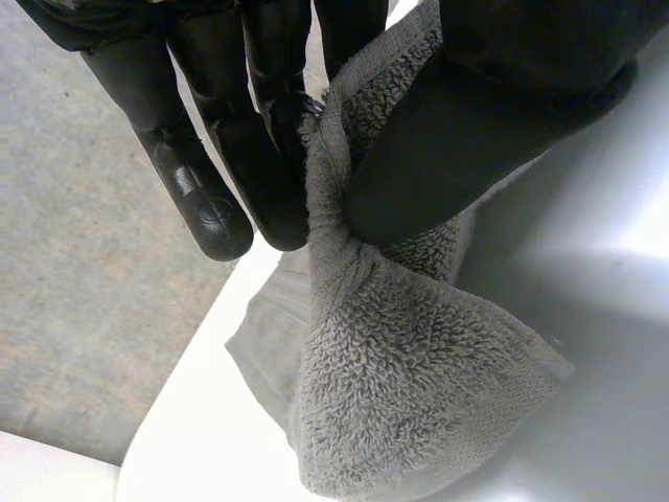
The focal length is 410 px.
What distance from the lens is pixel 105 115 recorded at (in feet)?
1.865

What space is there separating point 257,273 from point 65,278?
0.277 m

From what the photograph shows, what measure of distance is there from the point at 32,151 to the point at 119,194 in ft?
0.376

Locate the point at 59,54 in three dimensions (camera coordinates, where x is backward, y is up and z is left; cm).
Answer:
(-54.1, 26.6, 36.8)

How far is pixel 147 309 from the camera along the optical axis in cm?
61.5

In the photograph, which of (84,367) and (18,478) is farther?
(84,367)

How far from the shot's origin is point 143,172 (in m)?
0.595

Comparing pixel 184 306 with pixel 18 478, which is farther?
pixel 184 306

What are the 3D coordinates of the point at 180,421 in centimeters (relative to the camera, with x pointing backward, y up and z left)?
(-46.4, -19.1, 17.7)

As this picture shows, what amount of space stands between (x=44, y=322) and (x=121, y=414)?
0.575 ft

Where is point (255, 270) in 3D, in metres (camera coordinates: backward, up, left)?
(-0.554, -0.021, 0.108)

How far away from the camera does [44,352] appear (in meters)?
0.566

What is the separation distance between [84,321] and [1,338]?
9.7cm

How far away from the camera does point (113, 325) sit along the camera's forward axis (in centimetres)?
59.8

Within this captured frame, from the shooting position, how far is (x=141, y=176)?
594 mm

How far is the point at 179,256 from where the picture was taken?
2.053 feet

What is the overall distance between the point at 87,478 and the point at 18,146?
446 millimetres

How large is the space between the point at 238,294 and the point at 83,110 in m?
0.332

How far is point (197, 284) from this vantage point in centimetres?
64.0

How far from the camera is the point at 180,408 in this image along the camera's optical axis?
492 mm
